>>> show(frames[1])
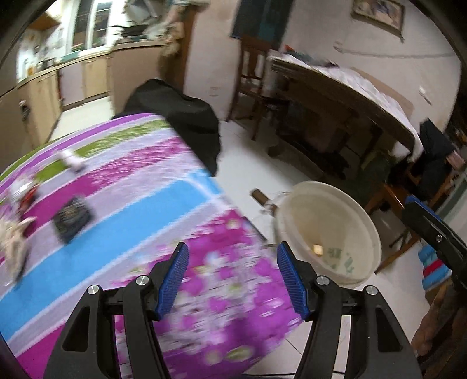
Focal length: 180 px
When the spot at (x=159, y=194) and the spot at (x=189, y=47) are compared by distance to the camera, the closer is the spot at (x=159, y=194).
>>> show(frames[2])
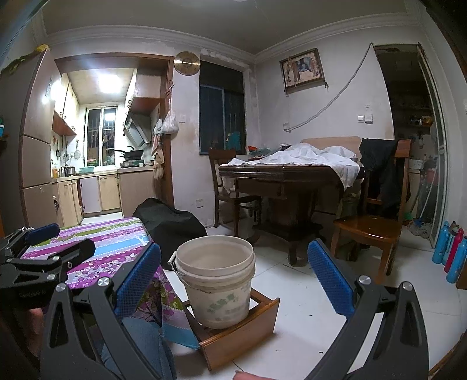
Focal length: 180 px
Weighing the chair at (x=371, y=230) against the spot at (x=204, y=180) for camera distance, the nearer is the chair at (x=371, y=230).
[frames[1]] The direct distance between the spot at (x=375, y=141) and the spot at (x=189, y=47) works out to 70 in.
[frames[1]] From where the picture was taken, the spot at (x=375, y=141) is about 48 in away.
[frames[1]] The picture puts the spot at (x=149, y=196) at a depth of 9 in.
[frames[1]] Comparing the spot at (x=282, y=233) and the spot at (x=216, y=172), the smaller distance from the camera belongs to the spot at (x=282, y=233).
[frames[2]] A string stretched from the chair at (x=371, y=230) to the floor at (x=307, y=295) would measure 20 in.
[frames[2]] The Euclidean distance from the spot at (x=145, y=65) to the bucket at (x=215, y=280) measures 91 in.
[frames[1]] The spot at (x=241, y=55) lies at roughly 49 in from the camera.
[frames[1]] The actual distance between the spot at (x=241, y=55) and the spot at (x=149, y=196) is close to 65 in.
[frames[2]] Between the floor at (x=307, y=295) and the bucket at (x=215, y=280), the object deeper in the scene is the floor.
